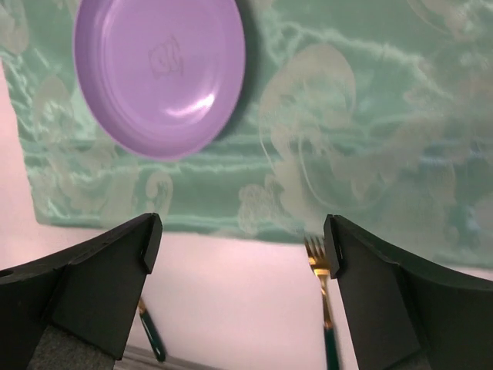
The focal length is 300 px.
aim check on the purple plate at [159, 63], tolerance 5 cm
Nope.
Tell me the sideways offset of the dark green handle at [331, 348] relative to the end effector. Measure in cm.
9.0 cm right to line up with the dark green handle at [331, 348].
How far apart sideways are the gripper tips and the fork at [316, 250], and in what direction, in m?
Should be 0.068 m right.
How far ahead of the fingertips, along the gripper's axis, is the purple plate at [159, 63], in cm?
Still 21.3 cm.
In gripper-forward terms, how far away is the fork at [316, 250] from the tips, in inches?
Around 2.4 in forward.
